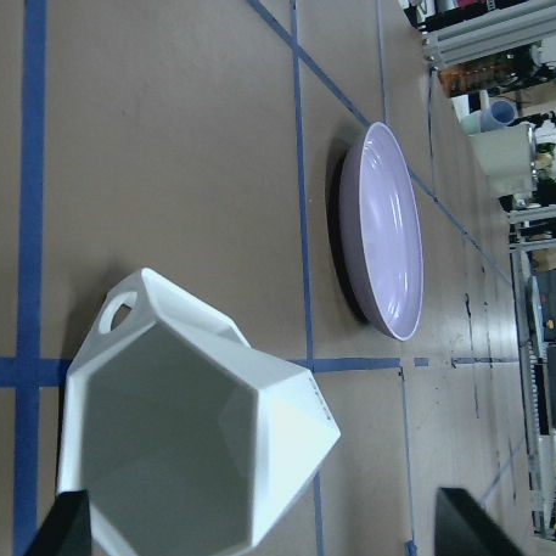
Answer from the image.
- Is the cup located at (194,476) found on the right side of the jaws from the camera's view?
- no
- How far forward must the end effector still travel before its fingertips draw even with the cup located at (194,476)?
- approx. 1.3 centimetres
